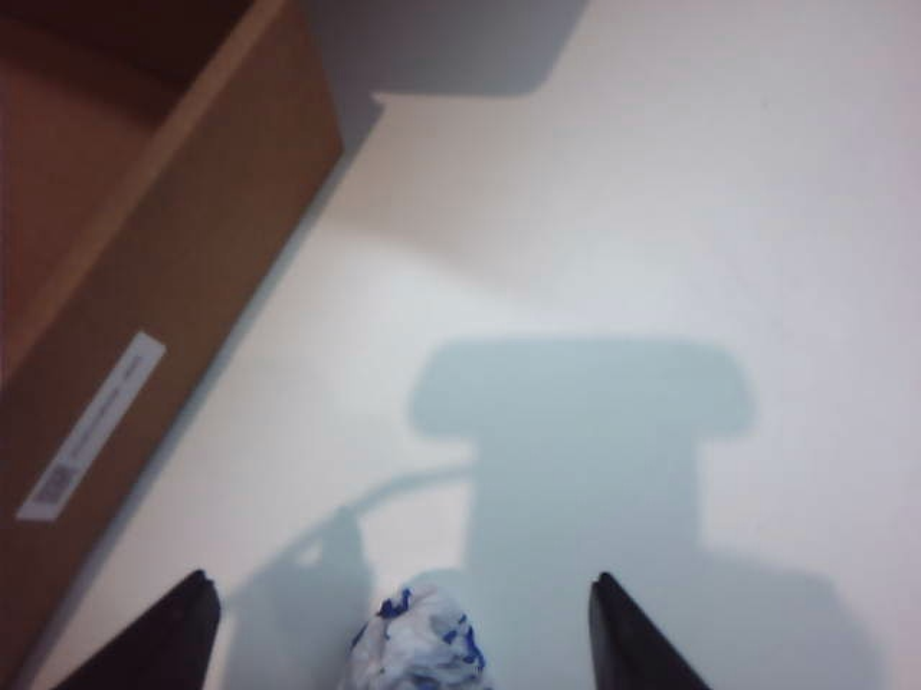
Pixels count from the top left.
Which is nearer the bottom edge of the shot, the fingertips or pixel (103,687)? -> pixel (103,687)
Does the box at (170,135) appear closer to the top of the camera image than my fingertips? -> yes
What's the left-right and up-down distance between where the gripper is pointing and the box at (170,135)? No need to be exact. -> 5 cm left and 5 cm up
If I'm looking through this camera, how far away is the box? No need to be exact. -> 13 cm
